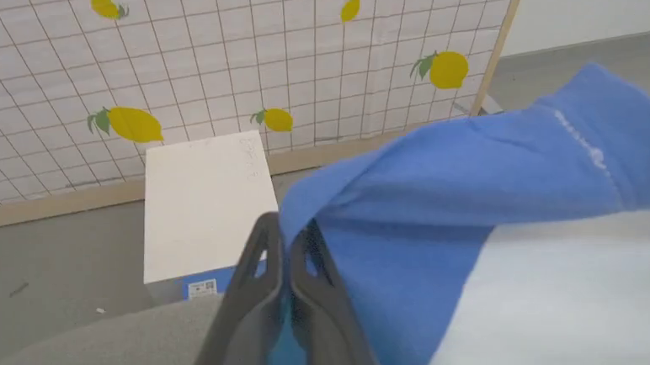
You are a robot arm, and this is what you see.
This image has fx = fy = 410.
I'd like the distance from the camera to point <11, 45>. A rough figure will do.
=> Around 54 centimetres.
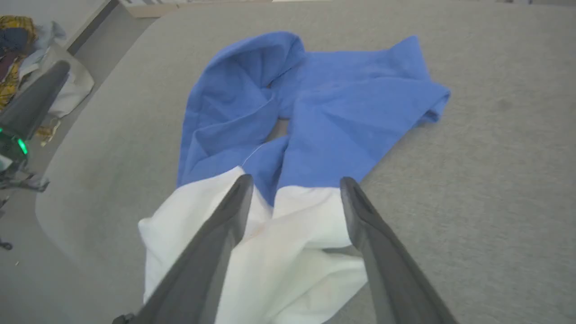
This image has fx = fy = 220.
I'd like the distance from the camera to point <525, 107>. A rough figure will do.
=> Around 18 centimetres.
